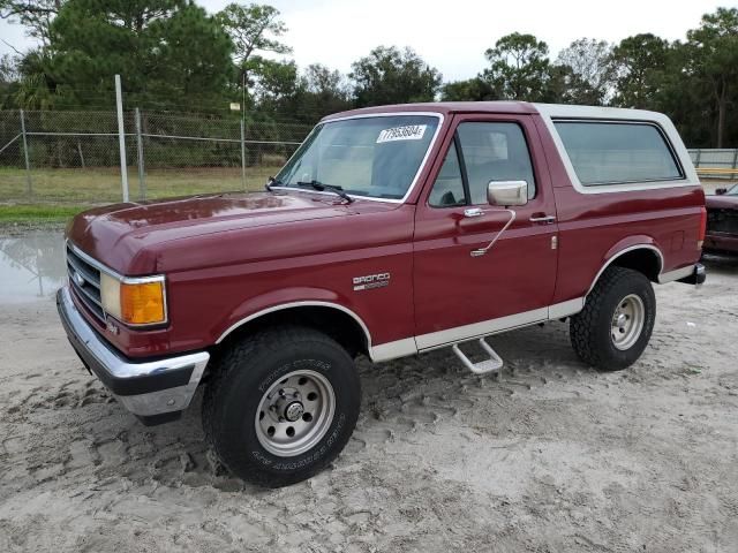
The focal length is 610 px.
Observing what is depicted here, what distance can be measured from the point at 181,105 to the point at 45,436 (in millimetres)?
23561

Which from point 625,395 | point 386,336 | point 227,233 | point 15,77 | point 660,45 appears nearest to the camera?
point 227,233

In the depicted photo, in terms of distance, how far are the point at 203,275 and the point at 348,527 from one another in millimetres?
1382

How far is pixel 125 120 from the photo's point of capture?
23.0m

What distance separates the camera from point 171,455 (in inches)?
140

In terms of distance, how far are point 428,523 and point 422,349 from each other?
106 centimetres

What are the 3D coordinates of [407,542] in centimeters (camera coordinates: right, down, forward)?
(18, 123, 283)

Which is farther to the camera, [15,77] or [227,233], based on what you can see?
[15,77]

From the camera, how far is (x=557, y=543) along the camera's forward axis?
2844 millimetres

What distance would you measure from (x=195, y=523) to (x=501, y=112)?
10.2 ft

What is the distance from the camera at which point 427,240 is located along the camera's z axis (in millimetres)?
3576

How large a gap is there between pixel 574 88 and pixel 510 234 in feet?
224

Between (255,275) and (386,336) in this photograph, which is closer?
(255,275)

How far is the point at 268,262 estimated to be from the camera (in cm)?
303

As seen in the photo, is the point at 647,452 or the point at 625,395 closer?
the point at 647,452

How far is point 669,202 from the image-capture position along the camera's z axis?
500cm

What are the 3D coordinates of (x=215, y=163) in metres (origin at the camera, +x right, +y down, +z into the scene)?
(-5.07, -3.74, 20.20)

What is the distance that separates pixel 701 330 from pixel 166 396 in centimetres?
528

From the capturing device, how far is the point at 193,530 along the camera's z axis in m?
2.89

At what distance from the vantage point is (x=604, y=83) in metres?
66.4

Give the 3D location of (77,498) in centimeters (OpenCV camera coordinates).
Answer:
(-148, 113, 312)

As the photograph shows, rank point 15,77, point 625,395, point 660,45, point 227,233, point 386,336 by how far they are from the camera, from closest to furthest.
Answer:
point 227,233 < point 386,336 < point 625,395 < point 15,77 < point 660,45

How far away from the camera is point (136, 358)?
2.87 m
